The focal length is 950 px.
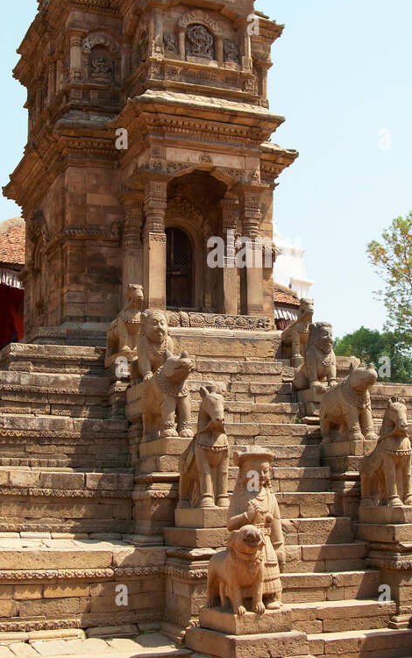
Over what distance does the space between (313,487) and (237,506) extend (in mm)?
3477

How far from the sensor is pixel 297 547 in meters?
10.6

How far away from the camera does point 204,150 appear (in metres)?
18.8

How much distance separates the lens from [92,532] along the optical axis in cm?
1110

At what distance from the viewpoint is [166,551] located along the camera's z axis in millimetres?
10047

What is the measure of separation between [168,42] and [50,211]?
4.50 meters

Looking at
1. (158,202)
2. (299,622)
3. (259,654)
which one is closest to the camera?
(259,654)

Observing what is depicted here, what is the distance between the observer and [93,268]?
19.5 metres

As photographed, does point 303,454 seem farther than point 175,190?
No

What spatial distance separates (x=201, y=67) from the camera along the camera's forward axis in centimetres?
1922

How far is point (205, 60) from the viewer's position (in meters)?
19.5

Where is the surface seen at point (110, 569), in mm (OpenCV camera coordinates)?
(-974, 2452, 9806)

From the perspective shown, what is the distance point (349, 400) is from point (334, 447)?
2.09ft

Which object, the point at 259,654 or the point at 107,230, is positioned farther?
the point at 107,230

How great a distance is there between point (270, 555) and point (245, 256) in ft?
37.5

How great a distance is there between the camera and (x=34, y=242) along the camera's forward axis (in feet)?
72.7

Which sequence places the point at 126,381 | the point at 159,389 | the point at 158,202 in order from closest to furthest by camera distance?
the point at 159,389
the point at 126,381
the point at 158,202

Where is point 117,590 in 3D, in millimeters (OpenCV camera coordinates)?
(-907, 2670, 9858)

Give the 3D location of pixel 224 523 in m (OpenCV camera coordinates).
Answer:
(0.20, 2.03, 9.97)

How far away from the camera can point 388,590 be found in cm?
1044

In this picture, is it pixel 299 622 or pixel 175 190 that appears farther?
pixel 175 190

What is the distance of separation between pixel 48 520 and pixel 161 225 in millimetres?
8686

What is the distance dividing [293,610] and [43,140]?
45.6 ft
